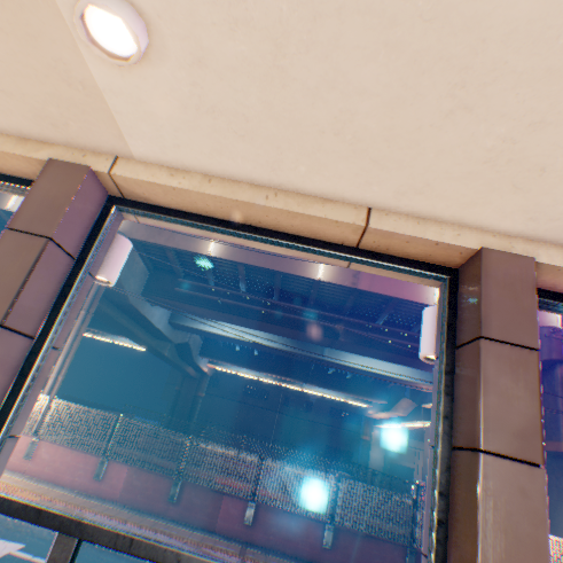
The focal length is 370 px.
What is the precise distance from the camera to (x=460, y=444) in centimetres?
202

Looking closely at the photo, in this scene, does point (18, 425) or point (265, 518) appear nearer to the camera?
point (18, 425)

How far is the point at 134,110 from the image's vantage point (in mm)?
2033

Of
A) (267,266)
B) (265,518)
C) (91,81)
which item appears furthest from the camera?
(267,266)

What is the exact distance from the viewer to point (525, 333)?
2.06 m

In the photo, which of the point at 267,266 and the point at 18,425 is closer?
the point at 18,425

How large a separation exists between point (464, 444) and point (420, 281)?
1.23 meters

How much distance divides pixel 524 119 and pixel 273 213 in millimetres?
1413

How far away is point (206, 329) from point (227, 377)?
3227 centimetres

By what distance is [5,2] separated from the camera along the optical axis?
1577mm

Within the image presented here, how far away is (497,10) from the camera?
1.22m

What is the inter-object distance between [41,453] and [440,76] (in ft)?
46.3

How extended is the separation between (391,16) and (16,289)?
231 cm

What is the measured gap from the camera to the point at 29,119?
2326 mm

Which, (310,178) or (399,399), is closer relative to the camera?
(310,178)

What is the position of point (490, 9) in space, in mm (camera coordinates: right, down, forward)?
(703, -920, 1221)

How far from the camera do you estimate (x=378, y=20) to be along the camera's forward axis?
4.34 feet

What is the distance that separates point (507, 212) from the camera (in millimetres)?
2137

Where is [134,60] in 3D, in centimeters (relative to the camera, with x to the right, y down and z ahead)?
(-67, -101, 161)

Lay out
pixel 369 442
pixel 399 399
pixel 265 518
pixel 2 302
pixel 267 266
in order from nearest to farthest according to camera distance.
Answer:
1. pixel 2 302
2. pixel 265 518
3. pixel 267 266
4. pixel 399 399
5. pixel 369 442

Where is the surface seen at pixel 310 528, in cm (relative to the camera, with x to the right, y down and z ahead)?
(80, 703, 1087)

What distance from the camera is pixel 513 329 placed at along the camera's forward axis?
6.78 feet

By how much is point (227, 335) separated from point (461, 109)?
77.3 feet
